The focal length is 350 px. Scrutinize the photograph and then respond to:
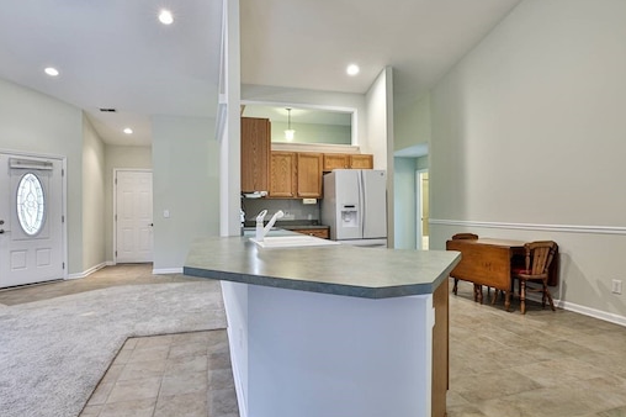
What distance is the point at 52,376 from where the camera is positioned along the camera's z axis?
2313 millimetres

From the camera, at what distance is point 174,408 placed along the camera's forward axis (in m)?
1.91

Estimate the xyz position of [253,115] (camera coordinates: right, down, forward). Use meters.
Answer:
(-1.20, -1.85, 7.03)

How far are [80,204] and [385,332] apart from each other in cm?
642

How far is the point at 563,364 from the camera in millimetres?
2381

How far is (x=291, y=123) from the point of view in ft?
24.8

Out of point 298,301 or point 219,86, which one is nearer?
point 298,301

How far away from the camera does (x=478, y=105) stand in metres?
4.87

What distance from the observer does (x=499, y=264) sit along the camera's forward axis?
3.66m

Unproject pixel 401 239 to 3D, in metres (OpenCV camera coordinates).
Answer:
(2.05, 0.74, 8.09)

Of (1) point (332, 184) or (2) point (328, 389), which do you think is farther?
(1) point (332, 184)

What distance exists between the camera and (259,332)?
1.54 metres

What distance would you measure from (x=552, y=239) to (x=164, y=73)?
5436 mm

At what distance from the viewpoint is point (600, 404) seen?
6.17 ft

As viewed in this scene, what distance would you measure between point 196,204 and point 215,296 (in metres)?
2.53

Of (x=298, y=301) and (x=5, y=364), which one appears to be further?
(x=5, y=364)

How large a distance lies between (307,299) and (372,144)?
14.6 feet

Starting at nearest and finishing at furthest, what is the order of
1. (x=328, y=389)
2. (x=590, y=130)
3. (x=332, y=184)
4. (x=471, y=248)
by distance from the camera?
(x=328, y=389), (x=590, y=130), (x=471, y=248), (x=332, y=184)

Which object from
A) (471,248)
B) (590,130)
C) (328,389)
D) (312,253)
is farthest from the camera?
(471,248)

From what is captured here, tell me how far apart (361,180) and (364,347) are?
3700mm

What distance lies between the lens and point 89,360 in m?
2.56

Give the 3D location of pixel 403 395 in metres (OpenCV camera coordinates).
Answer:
(0.34, 0.70, 1.27)

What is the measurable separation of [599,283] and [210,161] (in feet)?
19.5
